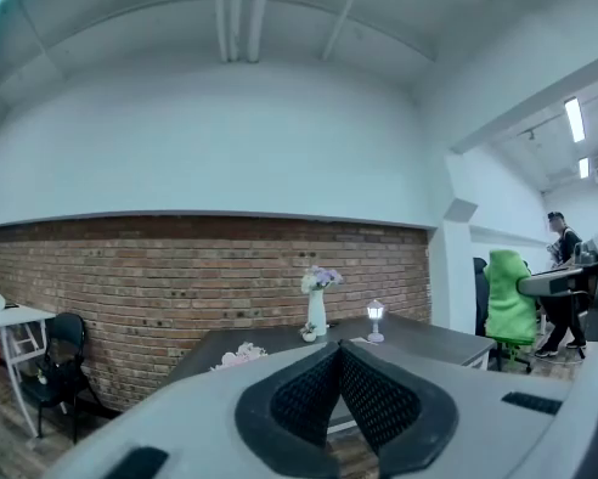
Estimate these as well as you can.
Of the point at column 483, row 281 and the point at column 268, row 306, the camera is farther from the point at column 483, row 281.
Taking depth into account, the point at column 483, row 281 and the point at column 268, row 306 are 2.01 meters apart.
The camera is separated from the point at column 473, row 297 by 1.14 meters.
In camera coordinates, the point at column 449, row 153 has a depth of 1.20 meters.
